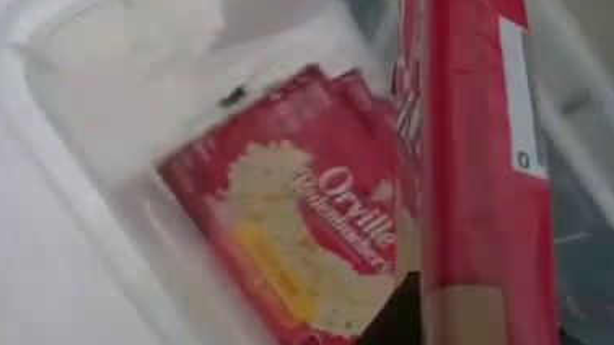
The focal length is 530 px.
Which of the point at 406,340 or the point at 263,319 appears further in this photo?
the point at 263,319

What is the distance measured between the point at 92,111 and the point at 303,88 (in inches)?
4.73

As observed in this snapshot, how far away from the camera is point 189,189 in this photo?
0.285m

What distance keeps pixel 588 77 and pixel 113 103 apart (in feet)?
0.822

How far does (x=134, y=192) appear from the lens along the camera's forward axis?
0.310m

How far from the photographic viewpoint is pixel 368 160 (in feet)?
0.950

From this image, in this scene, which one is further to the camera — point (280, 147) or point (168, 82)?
point (168, 82)

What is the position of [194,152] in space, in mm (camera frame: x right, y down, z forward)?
(-57, -10, 288)

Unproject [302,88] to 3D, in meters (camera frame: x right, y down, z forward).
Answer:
(-0.001, -0.046, 0.296)

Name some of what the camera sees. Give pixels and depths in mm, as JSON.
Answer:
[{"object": "packets", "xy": [307, 223], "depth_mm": 280}]

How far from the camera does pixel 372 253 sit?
0.276 meters

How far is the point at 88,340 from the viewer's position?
0.295 metres

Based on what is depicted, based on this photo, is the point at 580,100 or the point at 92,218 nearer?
the point at 580,100

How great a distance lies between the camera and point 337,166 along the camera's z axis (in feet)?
0.945

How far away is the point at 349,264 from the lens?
27.5cm

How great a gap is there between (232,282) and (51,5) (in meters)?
0.186

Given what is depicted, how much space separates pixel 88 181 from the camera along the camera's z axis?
1.014 feet

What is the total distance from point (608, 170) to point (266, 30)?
0.215 meters
